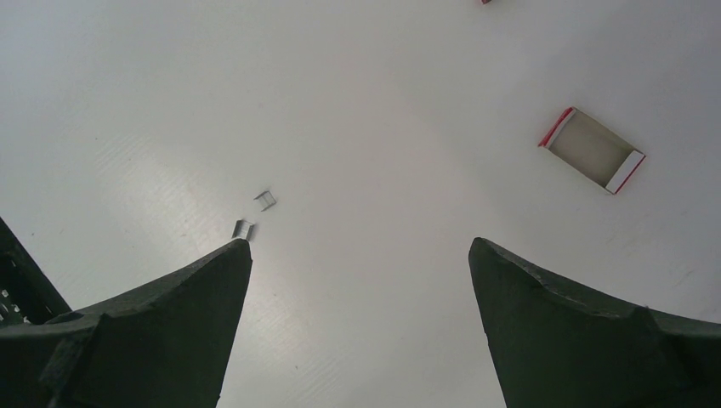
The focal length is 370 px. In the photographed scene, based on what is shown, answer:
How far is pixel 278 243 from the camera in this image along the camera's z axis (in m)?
0.313

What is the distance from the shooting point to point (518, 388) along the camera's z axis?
10.5 centimetres

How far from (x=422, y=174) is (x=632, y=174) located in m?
0.160

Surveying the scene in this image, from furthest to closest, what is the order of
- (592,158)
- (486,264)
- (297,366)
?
(297,366)
(592,158)
(486,264)

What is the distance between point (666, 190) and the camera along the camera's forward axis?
0.924ft

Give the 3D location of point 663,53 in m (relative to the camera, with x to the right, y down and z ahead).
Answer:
(0.230, -0.116, 0.278)

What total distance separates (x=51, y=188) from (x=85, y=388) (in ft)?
1.200

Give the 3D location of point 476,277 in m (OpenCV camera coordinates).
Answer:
(0.043, 0.028, 0.141)

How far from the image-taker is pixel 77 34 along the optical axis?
32.4 cm

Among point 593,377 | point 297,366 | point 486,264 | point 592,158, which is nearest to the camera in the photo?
point 593,377

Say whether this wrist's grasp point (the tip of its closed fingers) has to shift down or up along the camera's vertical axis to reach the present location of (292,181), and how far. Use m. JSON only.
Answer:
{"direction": "up", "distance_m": 0.036}

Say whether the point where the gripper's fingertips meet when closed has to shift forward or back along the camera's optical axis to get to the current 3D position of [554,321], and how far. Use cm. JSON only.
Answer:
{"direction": "back", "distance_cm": 6.5}

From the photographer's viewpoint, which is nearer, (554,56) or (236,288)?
(236,288)

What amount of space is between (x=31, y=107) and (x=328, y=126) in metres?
0.277

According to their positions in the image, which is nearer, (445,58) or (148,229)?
(445,58)

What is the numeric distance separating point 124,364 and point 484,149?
10.87 inches

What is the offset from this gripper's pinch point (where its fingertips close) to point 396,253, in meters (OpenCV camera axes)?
(0.029, 0.024, 0.154)

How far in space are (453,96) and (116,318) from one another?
0.276m

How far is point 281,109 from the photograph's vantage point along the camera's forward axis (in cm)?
30.9

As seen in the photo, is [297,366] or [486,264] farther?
[297,366]

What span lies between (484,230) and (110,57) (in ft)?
1.176

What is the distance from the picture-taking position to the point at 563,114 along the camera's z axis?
0.927 ft

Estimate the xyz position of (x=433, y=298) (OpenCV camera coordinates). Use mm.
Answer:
(57, 78, 302)

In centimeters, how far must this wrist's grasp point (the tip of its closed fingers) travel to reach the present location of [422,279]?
16.7

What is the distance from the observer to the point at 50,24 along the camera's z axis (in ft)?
1.069

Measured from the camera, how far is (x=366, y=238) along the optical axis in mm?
306

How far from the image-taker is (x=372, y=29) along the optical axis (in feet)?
0.980
